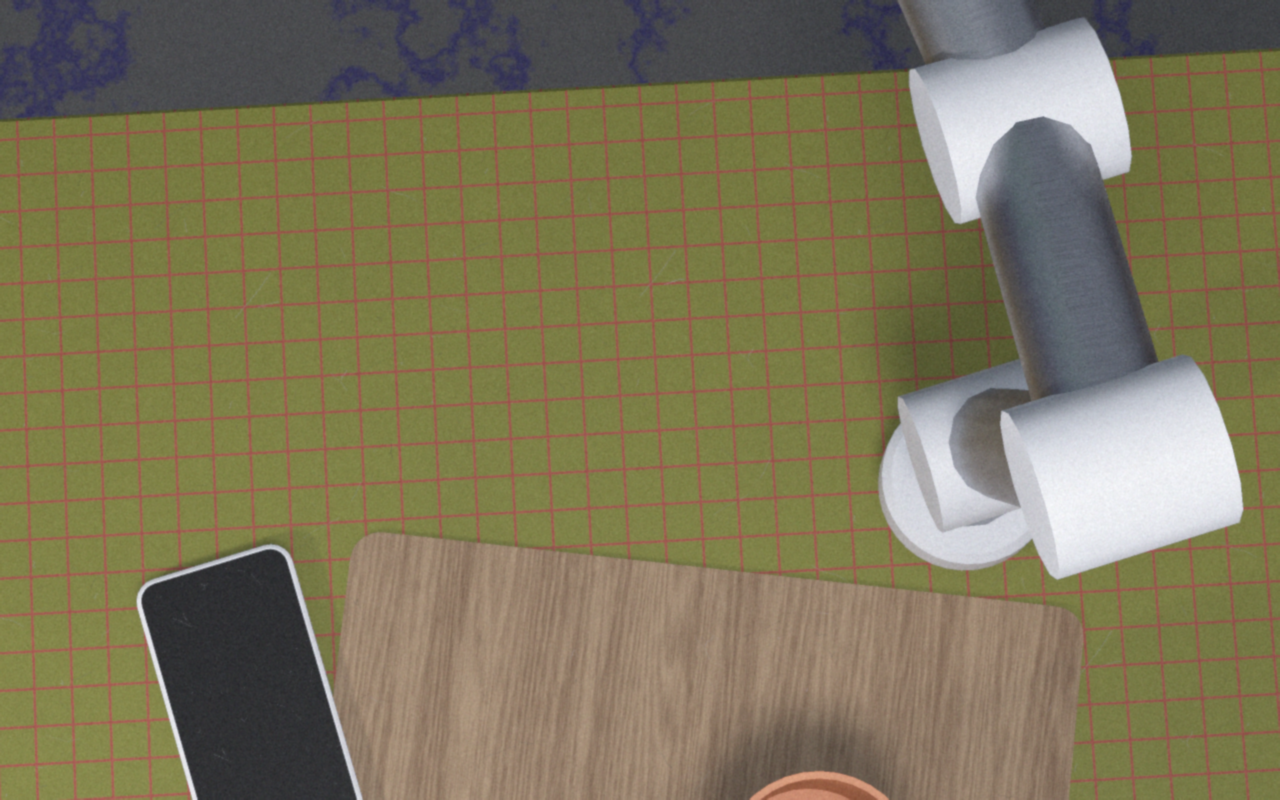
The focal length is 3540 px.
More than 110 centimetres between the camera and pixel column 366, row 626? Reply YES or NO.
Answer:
YES
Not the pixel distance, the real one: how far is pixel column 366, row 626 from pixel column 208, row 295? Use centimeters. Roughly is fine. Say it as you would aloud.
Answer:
seventeen centimetres
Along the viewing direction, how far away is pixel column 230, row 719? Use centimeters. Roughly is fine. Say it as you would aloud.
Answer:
one hundred sixty-one centimetres
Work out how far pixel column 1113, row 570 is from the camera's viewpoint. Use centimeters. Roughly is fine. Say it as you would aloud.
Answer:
one hundred sixty-three centimetres
